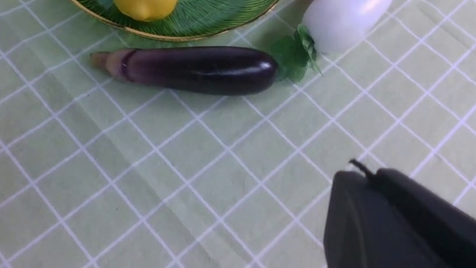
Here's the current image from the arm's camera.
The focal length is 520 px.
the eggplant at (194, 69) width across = 0.038 m
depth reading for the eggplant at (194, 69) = 0.436 m
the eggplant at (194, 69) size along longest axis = 0.151 m
